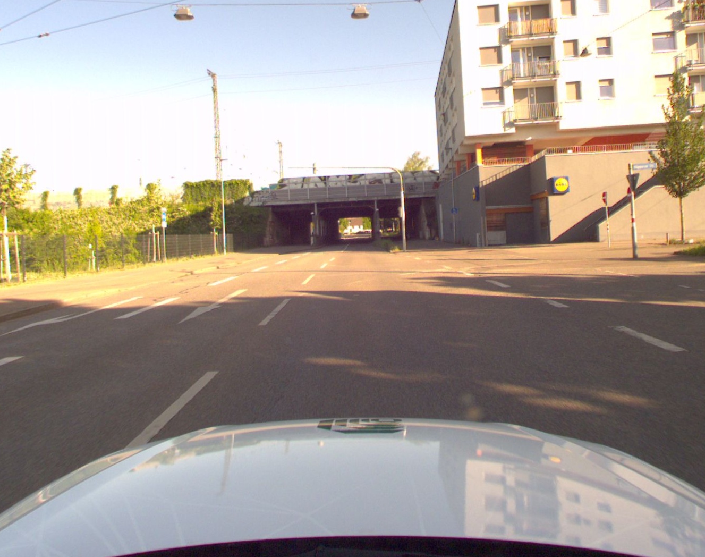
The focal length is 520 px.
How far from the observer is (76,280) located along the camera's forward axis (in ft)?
70.7

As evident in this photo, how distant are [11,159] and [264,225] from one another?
1706 inches

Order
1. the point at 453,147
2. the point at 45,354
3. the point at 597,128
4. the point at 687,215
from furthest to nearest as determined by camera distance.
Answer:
1. the point at 453,147
2. the point at 597,128
3. the point at 687,215
4. the point at 45,354

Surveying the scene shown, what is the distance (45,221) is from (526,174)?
57.9 m

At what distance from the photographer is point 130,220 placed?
206 feet

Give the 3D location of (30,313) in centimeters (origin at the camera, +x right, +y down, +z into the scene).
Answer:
(-742, 75, 1205)

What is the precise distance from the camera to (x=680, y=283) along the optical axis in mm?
12003

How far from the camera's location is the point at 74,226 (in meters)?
62.1

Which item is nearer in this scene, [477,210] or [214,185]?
[477,210]

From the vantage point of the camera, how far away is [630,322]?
794cm

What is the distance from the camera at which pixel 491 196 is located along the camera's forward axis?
118 ft

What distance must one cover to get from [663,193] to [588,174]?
4.23 m

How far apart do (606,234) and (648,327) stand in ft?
82.9

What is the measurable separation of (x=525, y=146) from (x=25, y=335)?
3404cm

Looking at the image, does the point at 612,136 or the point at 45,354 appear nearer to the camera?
the point at 45,354

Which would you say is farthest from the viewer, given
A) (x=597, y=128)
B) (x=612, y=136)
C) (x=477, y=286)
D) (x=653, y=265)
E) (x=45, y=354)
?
(x=612, y=136)

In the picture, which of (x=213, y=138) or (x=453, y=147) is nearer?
(x=453, y=147)

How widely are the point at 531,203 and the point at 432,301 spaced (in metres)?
28.0

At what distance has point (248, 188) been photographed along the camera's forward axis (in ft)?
218

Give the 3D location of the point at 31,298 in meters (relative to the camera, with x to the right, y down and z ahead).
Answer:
(-8.98, 0.51, 14.57)

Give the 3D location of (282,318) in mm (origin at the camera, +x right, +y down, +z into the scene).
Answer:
(-1248, 672, 9318)

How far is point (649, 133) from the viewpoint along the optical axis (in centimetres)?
3682

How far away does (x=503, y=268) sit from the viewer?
17098 mm
